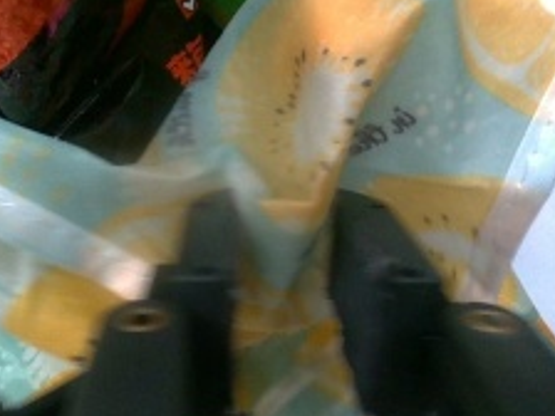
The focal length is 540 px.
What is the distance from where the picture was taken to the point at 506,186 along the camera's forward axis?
0.127 m

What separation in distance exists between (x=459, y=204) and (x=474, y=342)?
6.5 cm

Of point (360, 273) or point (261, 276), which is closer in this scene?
point (360, 273)

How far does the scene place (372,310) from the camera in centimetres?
8.1

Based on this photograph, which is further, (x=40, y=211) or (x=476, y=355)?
(x=40, y=211)

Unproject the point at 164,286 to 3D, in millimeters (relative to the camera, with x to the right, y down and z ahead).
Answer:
(-16, 11, 77)

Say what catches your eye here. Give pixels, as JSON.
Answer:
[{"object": "bag", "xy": [301, 65]}, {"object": "snack packets", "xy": [13, 1]}]

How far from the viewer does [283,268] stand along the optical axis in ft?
0.350

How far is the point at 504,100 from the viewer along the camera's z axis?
0.123 meters

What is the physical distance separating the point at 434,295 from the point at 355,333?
0.015m

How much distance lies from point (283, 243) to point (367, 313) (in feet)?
0.089

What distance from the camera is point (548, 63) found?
0.399 feet

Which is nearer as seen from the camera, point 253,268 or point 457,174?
point 253,268

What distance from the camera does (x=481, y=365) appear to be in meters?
0.066

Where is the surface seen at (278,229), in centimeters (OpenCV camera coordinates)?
(0.0, 0.4, 10.3)

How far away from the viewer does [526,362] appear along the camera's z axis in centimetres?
6.6

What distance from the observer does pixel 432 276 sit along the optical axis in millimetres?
80

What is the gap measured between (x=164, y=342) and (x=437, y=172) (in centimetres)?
8.5
